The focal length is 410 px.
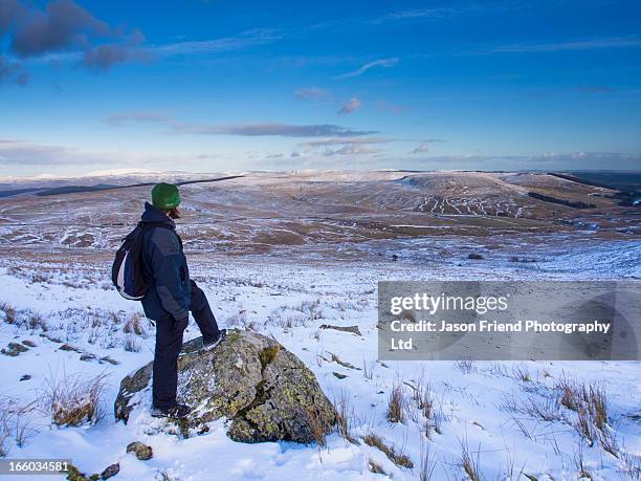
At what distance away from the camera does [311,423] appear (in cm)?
412

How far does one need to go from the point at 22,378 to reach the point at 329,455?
3.89 meters

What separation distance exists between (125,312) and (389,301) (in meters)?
9.43

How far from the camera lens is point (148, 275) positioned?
4.14 m

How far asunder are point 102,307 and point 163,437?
8.35m

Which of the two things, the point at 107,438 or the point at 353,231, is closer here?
the point at 107,438

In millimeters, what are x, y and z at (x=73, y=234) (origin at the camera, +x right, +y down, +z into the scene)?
(-37532, -956, 62438)

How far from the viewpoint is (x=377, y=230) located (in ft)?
255

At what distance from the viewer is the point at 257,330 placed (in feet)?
30.6

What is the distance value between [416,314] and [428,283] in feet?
31.3

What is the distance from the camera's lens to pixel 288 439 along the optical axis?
4145mm

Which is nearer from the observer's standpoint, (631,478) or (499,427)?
(631,478)

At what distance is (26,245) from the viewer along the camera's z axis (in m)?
55.2

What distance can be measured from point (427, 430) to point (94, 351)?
525 centimetres

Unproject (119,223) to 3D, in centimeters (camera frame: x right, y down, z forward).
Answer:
(-3788, -317, 7750)

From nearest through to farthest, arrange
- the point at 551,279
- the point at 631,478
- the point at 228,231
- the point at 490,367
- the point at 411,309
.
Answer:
the point at 631,478, the point at 490,367, the point at 411,309, the point at 551,279, the point at 228,231

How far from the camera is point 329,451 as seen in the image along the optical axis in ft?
12.4

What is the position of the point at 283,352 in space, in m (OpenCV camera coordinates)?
(-0.45, 1.36, 4.99)

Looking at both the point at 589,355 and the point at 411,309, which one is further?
the point at 411,309

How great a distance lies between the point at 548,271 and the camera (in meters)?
32.6

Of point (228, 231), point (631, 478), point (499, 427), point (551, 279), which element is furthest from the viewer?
point (228, 231)

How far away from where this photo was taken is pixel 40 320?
8.26m

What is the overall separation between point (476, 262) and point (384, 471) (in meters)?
41.2
